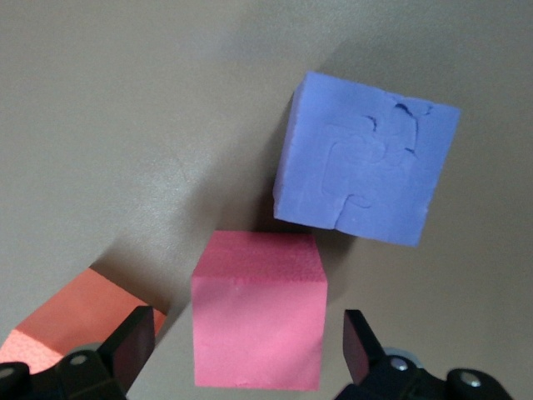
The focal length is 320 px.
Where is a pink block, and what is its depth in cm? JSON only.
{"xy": [260, 283], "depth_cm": 14.1}
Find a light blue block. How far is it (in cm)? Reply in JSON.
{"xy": [365, 147], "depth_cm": 12.7}
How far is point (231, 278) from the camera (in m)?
0.141
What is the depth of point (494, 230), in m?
0.198
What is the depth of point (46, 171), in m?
0.189
